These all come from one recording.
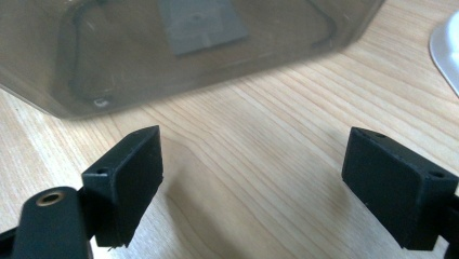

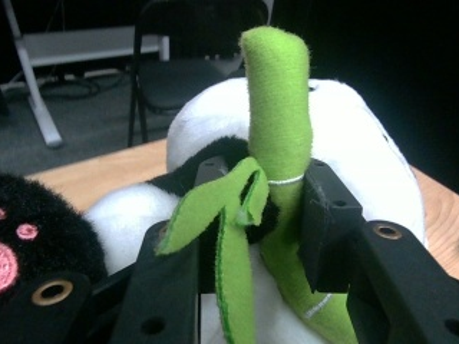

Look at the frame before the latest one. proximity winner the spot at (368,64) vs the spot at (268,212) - The spot at (268,212).
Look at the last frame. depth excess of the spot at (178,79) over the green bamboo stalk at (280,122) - 44 inches.
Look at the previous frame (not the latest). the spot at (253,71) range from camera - 5 inches.
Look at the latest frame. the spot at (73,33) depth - 66 inches.
